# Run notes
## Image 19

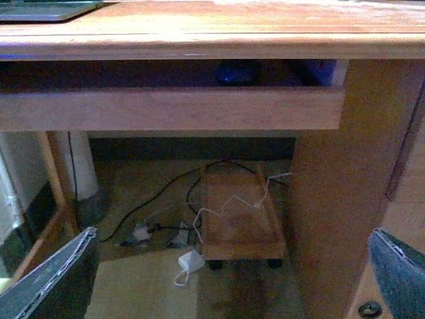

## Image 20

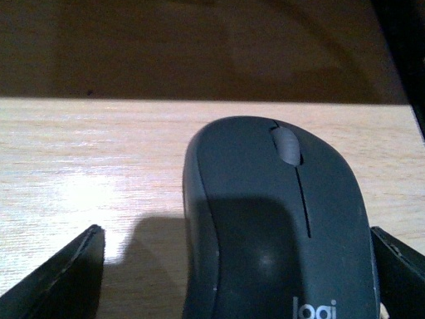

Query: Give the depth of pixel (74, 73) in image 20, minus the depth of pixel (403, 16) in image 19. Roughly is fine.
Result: -0.31 metres
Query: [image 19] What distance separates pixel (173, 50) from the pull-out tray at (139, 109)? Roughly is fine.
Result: approx. 0.08 metres
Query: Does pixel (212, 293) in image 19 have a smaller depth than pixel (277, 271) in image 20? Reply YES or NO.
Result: NO
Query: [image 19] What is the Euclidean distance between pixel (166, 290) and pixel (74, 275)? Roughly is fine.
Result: approx. 1.03 metres
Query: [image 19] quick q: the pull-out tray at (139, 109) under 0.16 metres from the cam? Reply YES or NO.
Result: NO
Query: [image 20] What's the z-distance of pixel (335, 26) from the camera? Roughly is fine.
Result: approx. 0.17 metres
